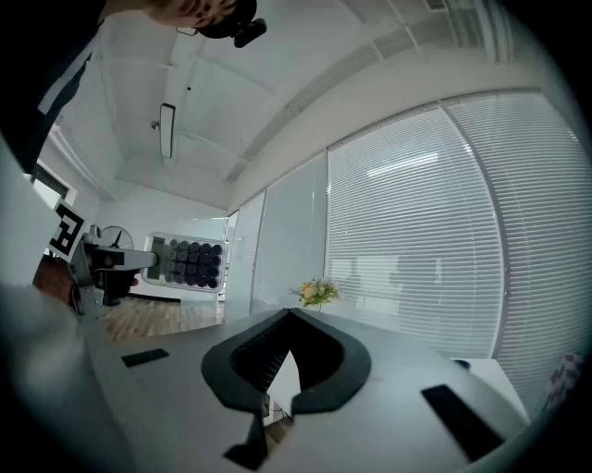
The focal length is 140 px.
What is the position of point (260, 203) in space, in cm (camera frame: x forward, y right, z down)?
(195.5, -50.5, -50.3)

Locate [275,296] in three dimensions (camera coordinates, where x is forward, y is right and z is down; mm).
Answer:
(1331, -201, 577)

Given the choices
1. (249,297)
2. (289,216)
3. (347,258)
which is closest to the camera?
(347,258)

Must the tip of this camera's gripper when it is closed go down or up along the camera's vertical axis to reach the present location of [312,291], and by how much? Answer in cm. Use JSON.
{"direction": "down", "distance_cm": 21.3}

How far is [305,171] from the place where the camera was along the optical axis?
54.17 inches

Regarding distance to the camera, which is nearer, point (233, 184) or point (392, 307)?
point (392, 307)

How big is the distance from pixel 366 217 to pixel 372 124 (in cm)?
81.9

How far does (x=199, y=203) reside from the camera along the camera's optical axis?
8.707 ft

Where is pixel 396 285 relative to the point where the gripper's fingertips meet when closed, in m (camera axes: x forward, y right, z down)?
(0.527, 0.547, 0.202)

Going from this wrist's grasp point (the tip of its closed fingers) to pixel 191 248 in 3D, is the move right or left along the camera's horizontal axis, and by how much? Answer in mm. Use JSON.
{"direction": "left", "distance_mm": 169}

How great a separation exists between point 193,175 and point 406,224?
3746 millimetres

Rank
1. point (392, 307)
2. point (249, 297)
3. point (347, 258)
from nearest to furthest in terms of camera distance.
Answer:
point (392, 307) < point (347, 258) < point (249, 297)

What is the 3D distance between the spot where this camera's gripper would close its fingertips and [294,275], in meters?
1.128

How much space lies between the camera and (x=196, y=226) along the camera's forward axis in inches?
101.01

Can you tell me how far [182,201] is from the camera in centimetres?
241.8

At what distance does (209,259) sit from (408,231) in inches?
34.41

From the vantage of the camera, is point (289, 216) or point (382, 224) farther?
point (289, 216)

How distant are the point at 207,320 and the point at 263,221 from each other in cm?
201.8

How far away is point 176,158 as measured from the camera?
2164 mm

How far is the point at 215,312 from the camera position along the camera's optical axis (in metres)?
2.320

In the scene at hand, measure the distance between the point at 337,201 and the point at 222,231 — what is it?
8.941 ft

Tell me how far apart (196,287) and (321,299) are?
0.607m

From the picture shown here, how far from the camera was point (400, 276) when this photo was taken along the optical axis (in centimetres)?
62.8

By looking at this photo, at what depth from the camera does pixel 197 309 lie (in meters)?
2.193

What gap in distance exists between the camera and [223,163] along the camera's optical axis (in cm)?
260.5

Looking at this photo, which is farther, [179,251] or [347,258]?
[347,258]

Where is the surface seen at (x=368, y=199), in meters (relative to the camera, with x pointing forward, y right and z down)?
(0.848, 0.485, -0.261)
